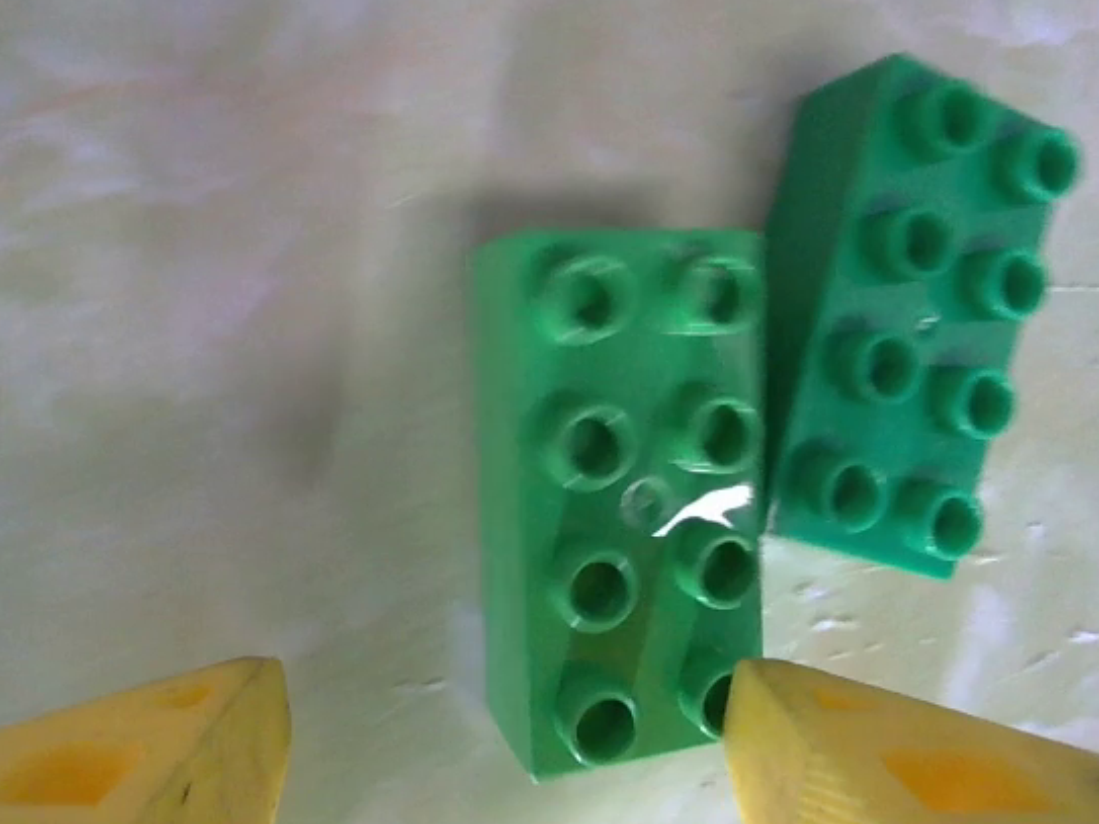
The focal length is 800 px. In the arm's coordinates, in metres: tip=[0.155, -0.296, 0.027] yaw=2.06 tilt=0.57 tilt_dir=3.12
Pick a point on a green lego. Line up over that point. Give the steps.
Green lego: at (616, 339)
Going straight down, the gripper lands at: (507, 648)
Offset right in the image ≈ 0.010 m
Offset up in the image ≈ 0.036 m
Image right, in the arm's axes = (cos(yaw), sin(yaw)) = (cos(2.06), sin(2.06)) = (-0.470, 0.883)
Image up, in the arm's axes = (-sin(yaw), cos(yaw)) = (-0.883, -0.470)
Move = offset right × image right + offset up × image up = 0.010 × (-0.470, 0.883) + 0.036 × (-0.883, -0.470) = (-0.036, -0.008) m
Target = tip + move = (0.155, -0.296) + (-0.036, -0.008) = (0.119, -0.304) m
Length of the move = √((-0.036)² + (-0.008)²) = 0.037 m
Lined up to begin with (within 0.02 m)? 0.037 ≥ 0.02, so no
